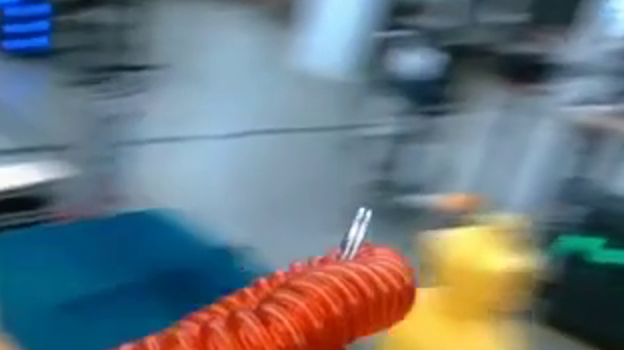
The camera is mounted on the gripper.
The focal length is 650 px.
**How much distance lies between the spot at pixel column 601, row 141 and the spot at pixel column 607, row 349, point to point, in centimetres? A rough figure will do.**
95 centimetres

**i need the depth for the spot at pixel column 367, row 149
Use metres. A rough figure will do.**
4.64 metres

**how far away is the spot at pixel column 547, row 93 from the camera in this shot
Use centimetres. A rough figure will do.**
338 centimetres

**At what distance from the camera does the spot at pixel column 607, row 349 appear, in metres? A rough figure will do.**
2.74 metres

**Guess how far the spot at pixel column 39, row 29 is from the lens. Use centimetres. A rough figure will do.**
460 centimetres

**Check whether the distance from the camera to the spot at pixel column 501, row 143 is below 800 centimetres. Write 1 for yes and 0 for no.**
1

